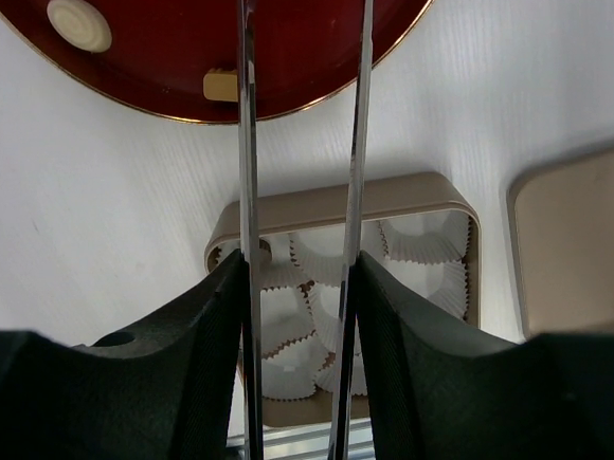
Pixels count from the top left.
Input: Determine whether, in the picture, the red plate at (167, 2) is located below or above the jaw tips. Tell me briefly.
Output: In the picture, the red plate at (167, 2) is above the jaw tips.
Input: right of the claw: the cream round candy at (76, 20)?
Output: No.
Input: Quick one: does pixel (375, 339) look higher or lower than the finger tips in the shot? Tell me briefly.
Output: In the shot, pixel (375, 339) appears lower than the finger tips.
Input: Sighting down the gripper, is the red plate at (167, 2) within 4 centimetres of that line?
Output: No.
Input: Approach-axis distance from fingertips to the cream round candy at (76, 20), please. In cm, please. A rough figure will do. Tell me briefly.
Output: About 17 centimetres, forward only.
